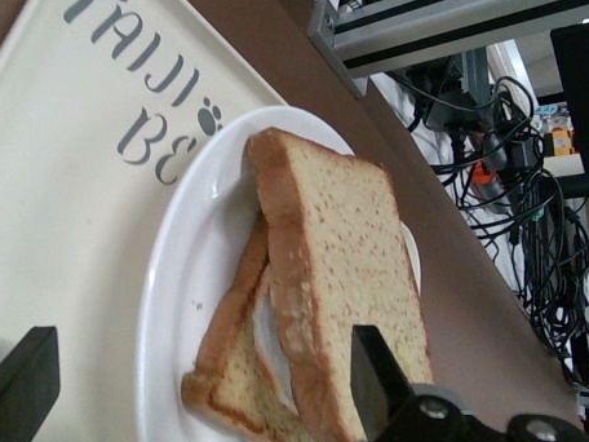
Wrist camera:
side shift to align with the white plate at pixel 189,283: 1.2 centimeters to the left.
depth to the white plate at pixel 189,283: 22.9 centimeters.
